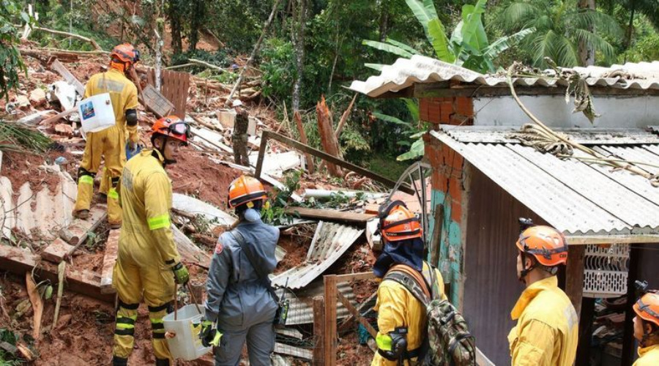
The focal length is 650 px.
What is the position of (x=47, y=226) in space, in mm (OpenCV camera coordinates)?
(-3225, 499, 7414)

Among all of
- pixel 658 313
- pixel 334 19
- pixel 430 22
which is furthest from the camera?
pixel 334 19

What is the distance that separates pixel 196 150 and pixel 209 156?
26 centimetres

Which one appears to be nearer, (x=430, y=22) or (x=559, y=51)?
(x=430, y=22)

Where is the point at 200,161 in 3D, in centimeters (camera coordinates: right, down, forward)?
(-217, -36, 1093)

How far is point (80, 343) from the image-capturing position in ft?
21.0

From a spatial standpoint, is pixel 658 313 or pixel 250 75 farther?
pixel 250 75

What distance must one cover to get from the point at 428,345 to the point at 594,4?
21320 millimetres

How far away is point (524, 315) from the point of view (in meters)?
3.72

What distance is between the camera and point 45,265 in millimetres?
6711

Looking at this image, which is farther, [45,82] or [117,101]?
[45,82]

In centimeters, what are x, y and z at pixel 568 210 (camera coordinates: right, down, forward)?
(166, 19, 449)

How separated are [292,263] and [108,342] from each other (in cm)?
330

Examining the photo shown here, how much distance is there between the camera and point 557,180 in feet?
16.5

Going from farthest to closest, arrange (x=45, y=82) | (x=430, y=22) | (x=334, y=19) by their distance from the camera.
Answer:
1. (x=334, y=19)
2. (x=45, y=82)
3. (x=430, y=22)

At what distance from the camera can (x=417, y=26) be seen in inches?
726

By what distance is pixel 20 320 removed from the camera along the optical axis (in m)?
6.42

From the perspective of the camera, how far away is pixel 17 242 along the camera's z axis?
23.1 feet

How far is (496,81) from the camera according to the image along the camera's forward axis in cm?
614

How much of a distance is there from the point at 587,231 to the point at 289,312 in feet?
15.3

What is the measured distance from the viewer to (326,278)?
20.5ft

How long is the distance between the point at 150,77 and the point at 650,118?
31.5 ft

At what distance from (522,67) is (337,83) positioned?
12.4 meters
